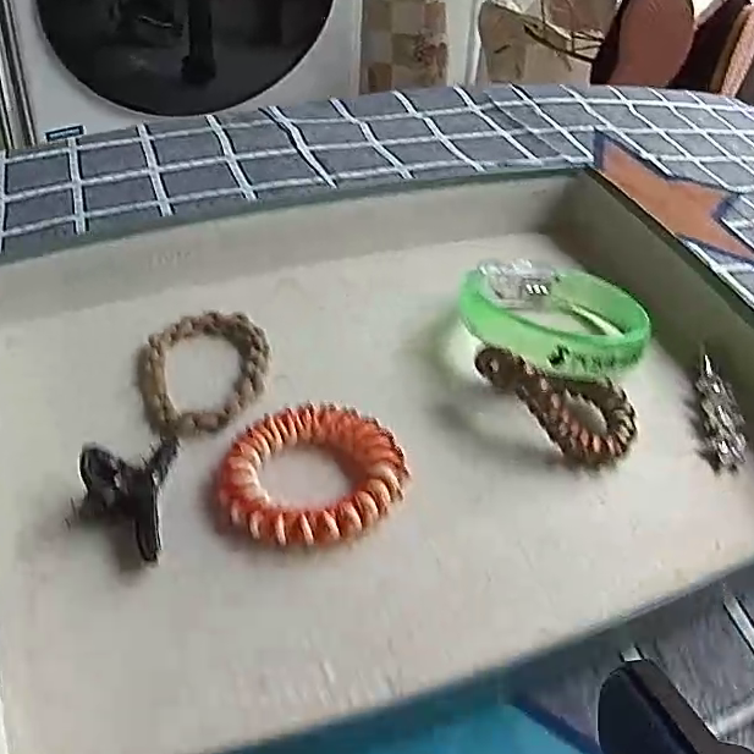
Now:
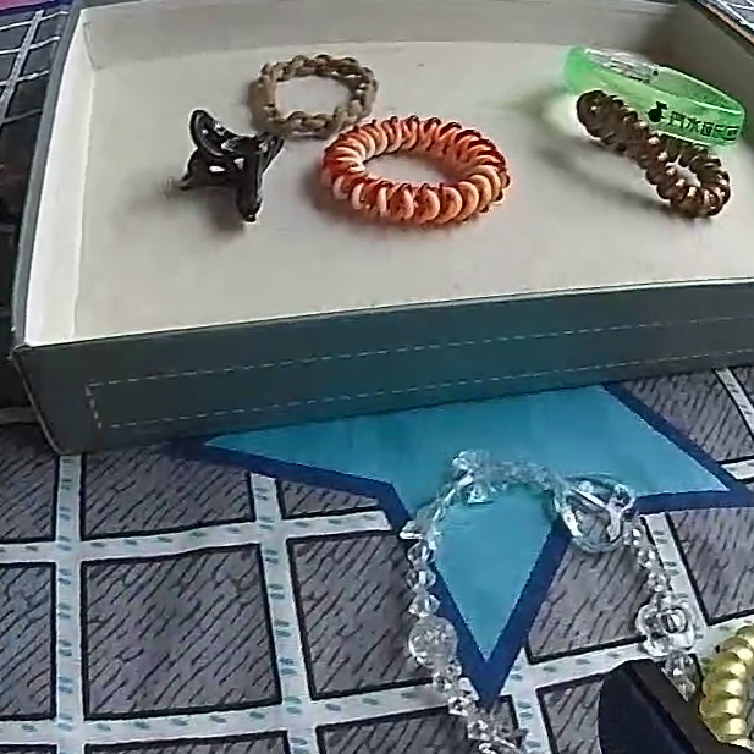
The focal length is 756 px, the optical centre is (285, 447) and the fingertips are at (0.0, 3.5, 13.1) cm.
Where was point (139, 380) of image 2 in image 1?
out of view
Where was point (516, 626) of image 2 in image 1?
out of view
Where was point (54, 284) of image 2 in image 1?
out of view
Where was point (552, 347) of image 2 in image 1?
[457, 695]
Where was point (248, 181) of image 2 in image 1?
[145, 513]
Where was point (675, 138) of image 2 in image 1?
[577, 380]
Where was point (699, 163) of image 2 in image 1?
[603, 400]
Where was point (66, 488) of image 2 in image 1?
out of view
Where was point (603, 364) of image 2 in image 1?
[505, 693]
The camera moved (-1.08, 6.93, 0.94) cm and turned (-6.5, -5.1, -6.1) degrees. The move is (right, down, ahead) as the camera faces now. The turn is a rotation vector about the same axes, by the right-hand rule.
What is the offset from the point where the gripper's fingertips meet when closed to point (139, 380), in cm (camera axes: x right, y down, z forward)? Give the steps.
Same point in image 1: out of view, so can't triangulate
Depth by eye ≈ 15.1 cm
Right of the camera = (x − centre x) × depth ÷ focal length = (139 − 285) × 15.1 ÷ 756 = -2.9 cm
Down from the camera = (y − centre y) × depth ÷ focal length = (380 − 447) × 15.1 ÷ 756 = -1.3 cm
From the fingertips = (right, down, depth) − fingertips = (-2.9, -1.3, 15.1) − (0.0, 3.5, 13.1) = (-2.9, -4.8, 2.0) cm
Between the fingers? no
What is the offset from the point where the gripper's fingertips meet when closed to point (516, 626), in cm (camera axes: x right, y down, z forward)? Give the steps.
Same point in image 1: out of view, so can't triangulate
Depth by eye ≈ 14.3 cm
Right of the camera ≈ 4.6 cm
Down from the camera ≈ 3.6 cm
From the fingertips = (right, down, depth) − fingertips = (4.6, 3.6, 14.3) − (0.0, 3.5, 13.1) = (4.6, 0.1, 1.2) cm
Between the fingers? maybe
